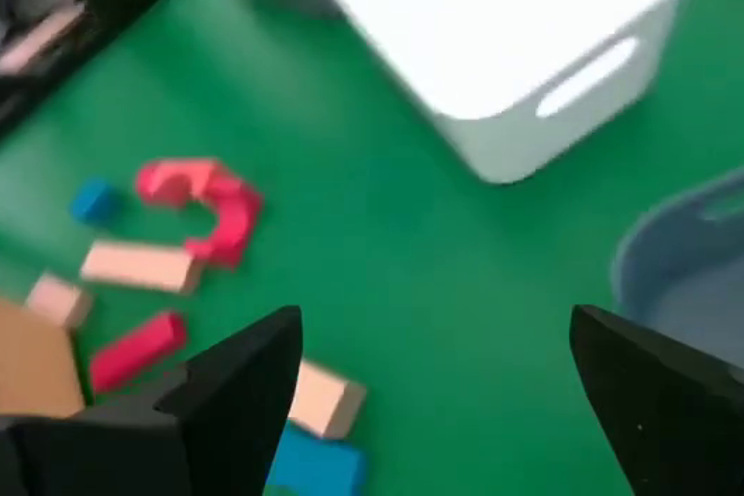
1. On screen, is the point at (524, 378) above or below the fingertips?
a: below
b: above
a: below
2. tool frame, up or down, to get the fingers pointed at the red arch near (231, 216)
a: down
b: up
a: down
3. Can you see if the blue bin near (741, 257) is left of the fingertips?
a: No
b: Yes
a: No
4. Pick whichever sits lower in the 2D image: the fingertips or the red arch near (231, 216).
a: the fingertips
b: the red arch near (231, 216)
a: the fingertips
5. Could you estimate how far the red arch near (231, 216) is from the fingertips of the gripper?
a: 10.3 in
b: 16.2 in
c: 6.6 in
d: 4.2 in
a: 10.3 in
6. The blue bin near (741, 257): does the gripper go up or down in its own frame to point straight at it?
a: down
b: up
a: down
